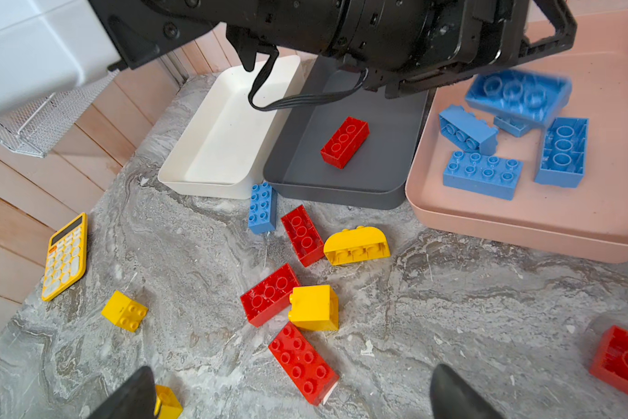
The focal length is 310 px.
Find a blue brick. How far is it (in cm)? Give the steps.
Position in the image: (476, 173)
Edge pixels: (478, 192), (486, 156)
Size in the image = √((486 - 478)² + (192 - 156)²) = 37 px
Physical size ≈ 3.6 cm
Distance = focal length · physical size / size in the image = 310 · 3.6 / 37 = 30.2 cm
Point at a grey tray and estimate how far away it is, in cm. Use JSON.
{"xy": [369, 182], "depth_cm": 37.7}
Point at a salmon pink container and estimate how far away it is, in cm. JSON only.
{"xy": [607, 220], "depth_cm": 26.1}
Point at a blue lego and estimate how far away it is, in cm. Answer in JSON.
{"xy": [565, 140], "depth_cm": 28.7}
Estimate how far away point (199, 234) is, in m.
0.45
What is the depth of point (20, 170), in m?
0.58
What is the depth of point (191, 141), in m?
0.55
